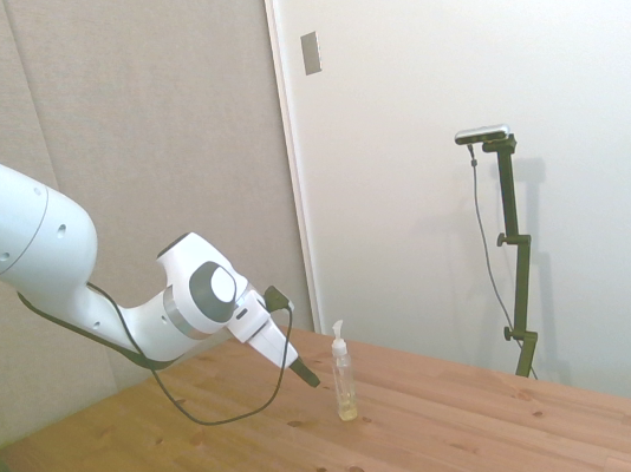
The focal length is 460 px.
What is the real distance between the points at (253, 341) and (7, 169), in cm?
39.7
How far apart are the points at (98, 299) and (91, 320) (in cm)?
3.8
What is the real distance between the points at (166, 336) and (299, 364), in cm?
24.3
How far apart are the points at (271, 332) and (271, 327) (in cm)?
0.7
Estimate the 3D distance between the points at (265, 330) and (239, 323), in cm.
4.3
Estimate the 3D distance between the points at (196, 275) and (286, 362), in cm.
20.4
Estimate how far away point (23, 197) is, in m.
0.46
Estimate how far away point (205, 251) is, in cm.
72.5
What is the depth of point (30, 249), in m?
0.46
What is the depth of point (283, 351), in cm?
74.2
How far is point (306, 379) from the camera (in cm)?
83.1
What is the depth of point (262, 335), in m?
0.73
